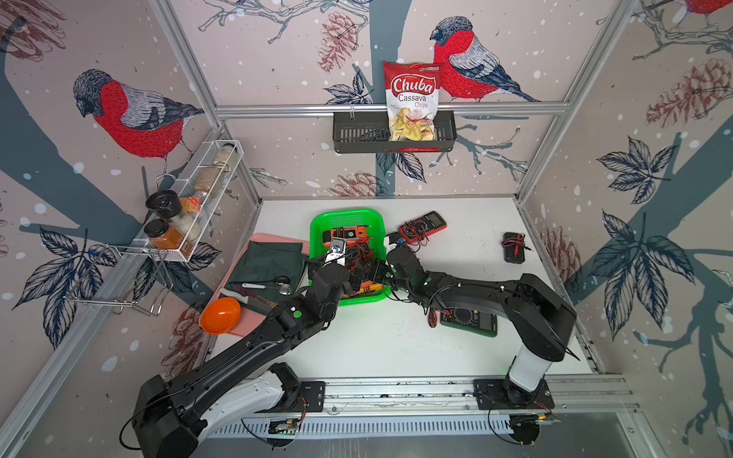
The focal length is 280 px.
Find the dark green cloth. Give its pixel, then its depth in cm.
(259, 260), 101.8 cm
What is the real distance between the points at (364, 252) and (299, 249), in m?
0.262
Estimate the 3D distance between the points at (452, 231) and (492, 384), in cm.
53.3
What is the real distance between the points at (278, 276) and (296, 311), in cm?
48.2
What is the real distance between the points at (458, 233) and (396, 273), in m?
0.511
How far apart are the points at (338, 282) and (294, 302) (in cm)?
11.1
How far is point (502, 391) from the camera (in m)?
0.736
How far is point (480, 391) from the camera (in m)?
0.747
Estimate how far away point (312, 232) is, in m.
0.991
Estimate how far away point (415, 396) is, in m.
0.760
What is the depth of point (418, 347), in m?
0.835
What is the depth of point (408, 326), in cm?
87.4
